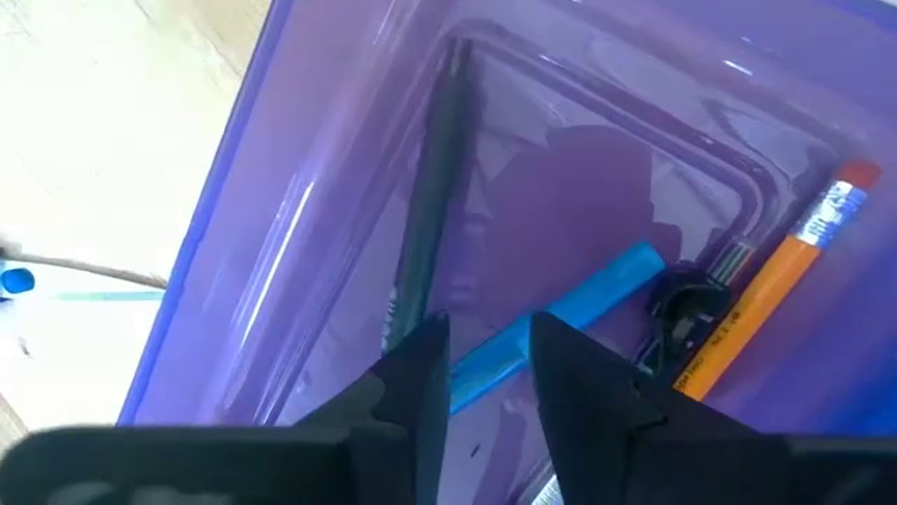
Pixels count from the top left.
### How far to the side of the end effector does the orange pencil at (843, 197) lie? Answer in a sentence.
The lateral offset of the orange pencil at (843, 197) from the gripper fingertips is 3.2 inches right.

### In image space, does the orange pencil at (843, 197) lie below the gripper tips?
No.

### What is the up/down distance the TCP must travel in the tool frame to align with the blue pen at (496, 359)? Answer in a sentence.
The tool-frame vertical offset from the gripper line to the blue pen at (496, 359) comes out to 0.4 inches down.

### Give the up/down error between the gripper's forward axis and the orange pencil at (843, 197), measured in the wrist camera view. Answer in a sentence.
In the tool frame, the up-or-down offset from the tool line to the orange pencil at (843, 197) is 1.2 inches up.

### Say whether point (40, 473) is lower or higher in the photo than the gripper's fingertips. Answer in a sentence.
Point (40, 473) is lower in the photo.

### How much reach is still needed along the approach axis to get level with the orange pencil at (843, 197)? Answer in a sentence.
Along the gripper's pointing direction, the orange pencil at (843, 197) lies ahead of the fingertips by 0.3 inches.

